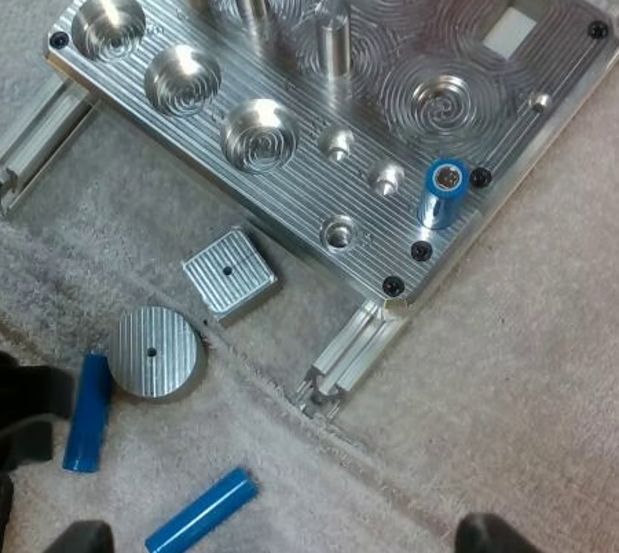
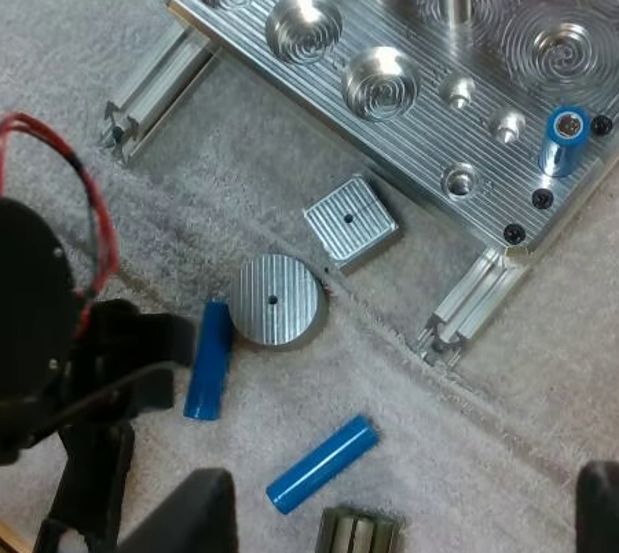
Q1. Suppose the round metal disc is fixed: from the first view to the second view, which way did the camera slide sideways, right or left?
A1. left

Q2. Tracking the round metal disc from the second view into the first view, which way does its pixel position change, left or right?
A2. left

